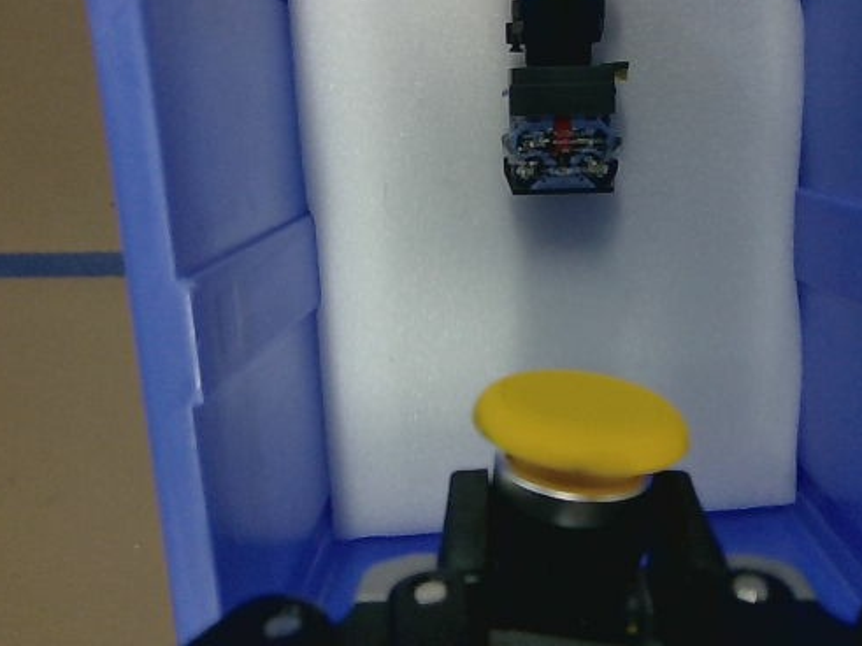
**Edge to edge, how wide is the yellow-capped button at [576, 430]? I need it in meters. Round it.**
0.04 meters

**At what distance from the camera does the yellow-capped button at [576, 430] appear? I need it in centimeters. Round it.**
14 centimeters

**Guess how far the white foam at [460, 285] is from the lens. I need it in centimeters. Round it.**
29 centimeters

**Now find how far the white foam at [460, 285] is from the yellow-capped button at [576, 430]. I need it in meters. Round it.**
0.15 meters

